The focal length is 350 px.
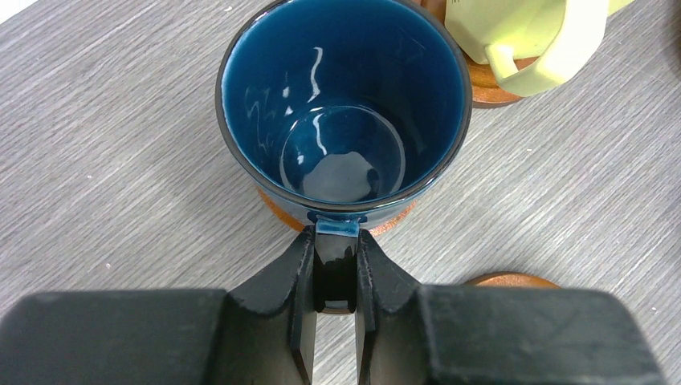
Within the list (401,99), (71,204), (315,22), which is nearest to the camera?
(315,22)

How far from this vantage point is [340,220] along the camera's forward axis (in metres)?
0.128

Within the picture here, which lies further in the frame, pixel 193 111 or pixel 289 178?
pixel 193 111

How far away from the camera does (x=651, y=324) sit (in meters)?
0.226

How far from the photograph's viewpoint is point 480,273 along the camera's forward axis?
21.9cm

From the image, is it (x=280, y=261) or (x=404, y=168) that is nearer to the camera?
(x=280, y=261)

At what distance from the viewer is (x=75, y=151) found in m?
0.204

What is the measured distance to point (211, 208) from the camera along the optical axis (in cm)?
20.8

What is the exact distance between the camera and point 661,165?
0.236m

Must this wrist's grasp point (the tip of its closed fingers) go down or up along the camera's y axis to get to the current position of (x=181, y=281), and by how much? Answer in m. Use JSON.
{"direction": "down", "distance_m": 0.033}

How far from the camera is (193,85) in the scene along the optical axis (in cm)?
21.4

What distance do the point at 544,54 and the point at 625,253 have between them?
0.179 meters

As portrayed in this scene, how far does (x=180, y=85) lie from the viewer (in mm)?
213

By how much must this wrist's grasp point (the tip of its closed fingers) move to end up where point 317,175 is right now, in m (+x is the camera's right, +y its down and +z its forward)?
(-0.009, -0.028, 0.031)

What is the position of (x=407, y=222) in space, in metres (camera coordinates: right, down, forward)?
(0.042, 0.017, 0.218)

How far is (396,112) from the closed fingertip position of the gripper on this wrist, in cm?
6.9

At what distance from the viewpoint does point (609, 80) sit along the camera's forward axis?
9.37 inches

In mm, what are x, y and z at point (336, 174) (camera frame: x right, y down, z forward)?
(-2, -11, 180)

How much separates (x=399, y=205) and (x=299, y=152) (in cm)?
7.5

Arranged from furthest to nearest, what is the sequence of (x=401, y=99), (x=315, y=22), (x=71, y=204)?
1. (x=71, y=204)
2. (x=401, y=99)
3. (x=315, y=22)

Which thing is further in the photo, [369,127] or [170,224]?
[170,224]

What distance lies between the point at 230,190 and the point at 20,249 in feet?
0.404

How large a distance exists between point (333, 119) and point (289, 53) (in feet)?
0.143

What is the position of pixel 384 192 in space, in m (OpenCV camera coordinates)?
(0.023, -0.001, 0.179)

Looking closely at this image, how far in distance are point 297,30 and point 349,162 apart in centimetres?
6.9

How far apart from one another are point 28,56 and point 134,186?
0.334 feet

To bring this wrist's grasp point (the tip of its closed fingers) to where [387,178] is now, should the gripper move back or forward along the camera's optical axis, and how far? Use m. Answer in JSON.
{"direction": "forward", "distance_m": 0.030}
